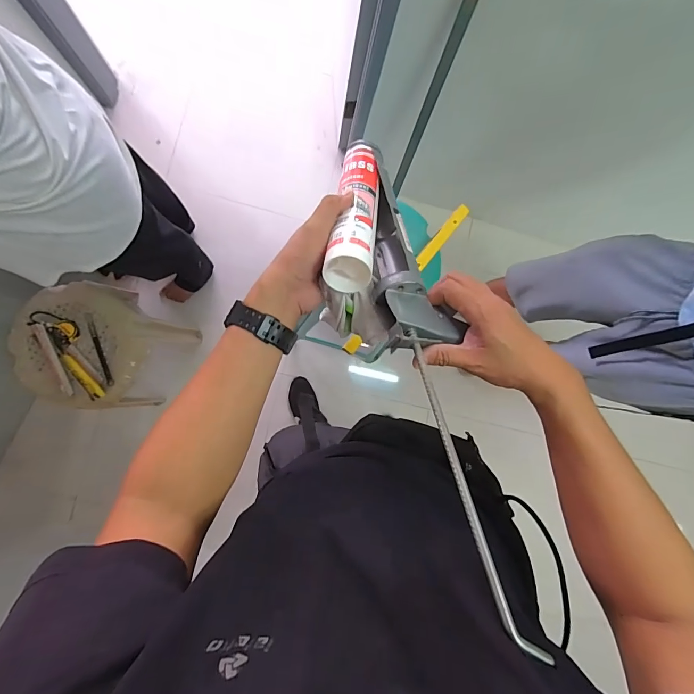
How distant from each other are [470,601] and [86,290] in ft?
3.56

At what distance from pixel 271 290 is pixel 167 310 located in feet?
3.73

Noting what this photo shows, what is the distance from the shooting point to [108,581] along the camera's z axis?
0.822 ft

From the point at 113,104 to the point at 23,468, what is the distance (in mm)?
1341

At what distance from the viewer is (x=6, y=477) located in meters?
1.30

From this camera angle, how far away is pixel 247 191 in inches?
69.63

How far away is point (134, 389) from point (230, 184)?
1092 mm

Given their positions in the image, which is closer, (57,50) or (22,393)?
(57,50)

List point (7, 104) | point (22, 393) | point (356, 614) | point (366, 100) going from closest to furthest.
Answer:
1. point (356, 614)
2. point (7, 104)
3. point (366, 100)
4. point (22, 393)

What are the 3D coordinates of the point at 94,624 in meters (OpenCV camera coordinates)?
(-0.145, 0.159, 0.219)

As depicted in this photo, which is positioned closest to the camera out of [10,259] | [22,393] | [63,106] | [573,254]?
[63,106]

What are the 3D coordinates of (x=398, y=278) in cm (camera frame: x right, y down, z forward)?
(5.2, -6.9, 37.8)

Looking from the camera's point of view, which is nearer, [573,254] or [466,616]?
[466,616]

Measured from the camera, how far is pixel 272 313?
380mm

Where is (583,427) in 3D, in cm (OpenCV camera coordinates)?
(21.6, 7.4, 34.9)

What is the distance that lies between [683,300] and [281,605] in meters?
0.78

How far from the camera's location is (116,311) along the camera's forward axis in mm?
986

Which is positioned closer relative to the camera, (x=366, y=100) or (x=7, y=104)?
(x=7, y=104)

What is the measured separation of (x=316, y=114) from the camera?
5.745ft

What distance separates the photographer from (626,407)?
834 millimetres

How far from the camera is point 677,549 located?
32.1cm

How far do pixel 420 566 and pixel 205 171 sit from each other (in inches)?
69.23

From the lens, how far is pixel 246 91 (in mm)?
1663
